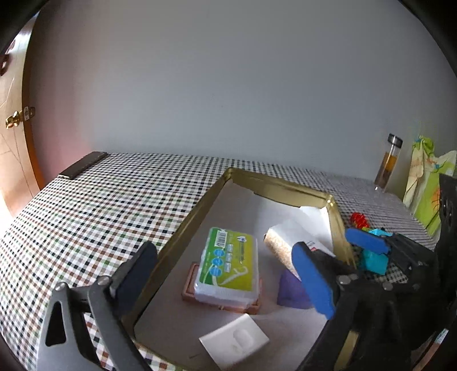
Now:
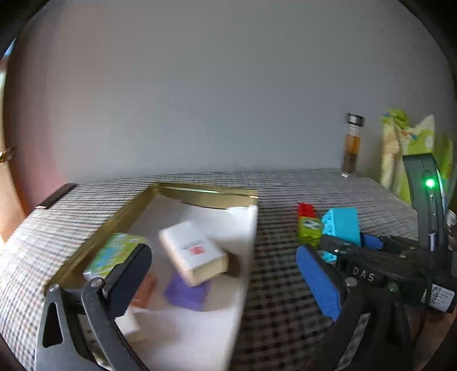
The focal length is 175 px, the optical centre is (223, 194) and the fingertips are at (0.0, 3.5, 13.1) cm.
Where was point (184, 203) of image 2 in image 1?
[257, 194]
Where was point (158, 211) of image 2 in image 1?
[231, 201]
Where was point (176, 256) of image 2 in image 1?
[289, 256]
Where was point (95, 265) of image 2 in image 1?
[206, 273]
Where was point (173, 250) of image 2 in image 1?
[287, 249]
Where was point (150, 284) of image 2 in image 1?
[261, 288]
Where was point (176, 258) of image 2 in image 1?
[290, 258]
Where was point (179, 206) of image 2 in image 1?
[253, 197]
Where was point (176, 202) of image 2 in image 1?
[250, 193]
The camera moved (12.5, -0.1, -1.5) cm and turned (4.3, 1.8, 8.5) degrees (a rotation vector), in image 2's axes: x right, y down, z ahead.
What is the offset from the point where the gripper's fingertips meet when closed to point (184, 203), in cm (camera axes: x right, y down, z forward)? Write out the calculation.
Match in image 1: (257, 194)
Lens distortion: small
With the camera's turn undone = (257, 194) rotated by (-4.3, -1.8, -8.5) degrees = (252, 202)
Disparity in x = 252 - 184 = 68 px
Pixels from centre = 252 - 223 = 29 px
Depth = (focal length * move right - pixels from centre * move ahead) / disparity = (175 * 12.5 - 29 * (-1.5)) / 68 = (2187.5 - (-43.5)) / 68 = 2231 / 68 = 32.8 cm
Right of the camera = (x - centre x) * depth / focal length = (184 - 223) * 32.8 / 175 = -7.3 cm
Down from the camera = (y - centre y) * depth / focal length = (203 - 194) * 32.8 / 175 = 1.7 cm
From the fingertips = (right, down, depth) - fingertips = (-7.3, 1.7, 32.8) - (0.0, 3.5, 13.1) = (-7.3, -1.8, 19.7) cm
Between the fingers? no
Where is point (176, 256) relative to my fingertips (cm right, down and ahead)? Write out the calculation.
Match in image 1: (289, 256)
Lens distortion: too large to triangulate
Depth by eye: about 16.9 cm
Right of the camera: about -4.9 cm
Down from the camera: about 6.4 cm
From the fingertips = (right, down, depth) - fingertips = (-4.9, 6.4, 16.9) - (0.0, 3.5, 13.1) = (-4.9, 2.9, 3.8) cm
Between the fingers? no
